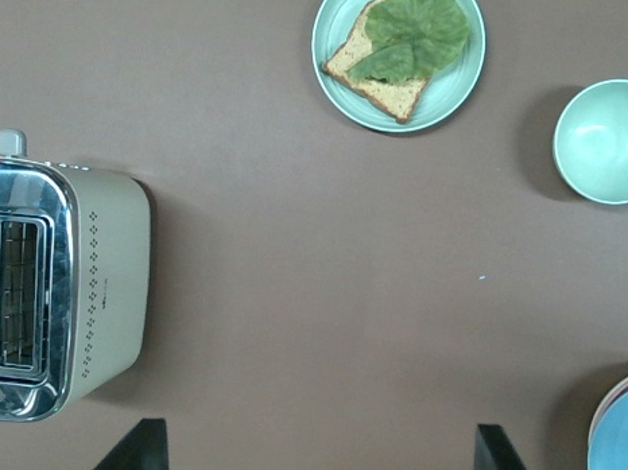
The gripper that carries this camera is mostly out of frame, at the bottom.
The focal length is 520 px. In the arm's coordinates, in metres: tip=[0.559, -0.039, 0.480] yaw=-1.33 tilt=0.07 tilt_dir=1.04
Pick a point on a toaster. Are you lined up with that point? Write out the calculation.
Toaster: pixel (61, 229)
Spot straight below the gripper: (365, 289)
Offset right in the picture ≈ -0.273 m
Offset up in the picture ≈ 0.078 m
Picture right, in the arm's axes = (cos(yaw), sin(yaw)) = (cos(-1.33), sin(-1.33)) = (0.238, -0.971)
Picture up, in the arm's axes = (-sin(yaw), cos(yaw)) = (0.971, 0.238)
Move = offset right × picture right + offset up × picture up = -0.273 × (0.238, -0.971) + 0.078 × (0.971, 0.238) = (0.011, 0.284) m
New position = tip + move = (0.559, -0.039) + (0.011, 0.284) = (0.570, 0.245) m
Distance to move = √(0.011² + 0.284²) = 0.284 m
Lined up (within 0.02 m)? 0.284 ≥ 0.02, so no
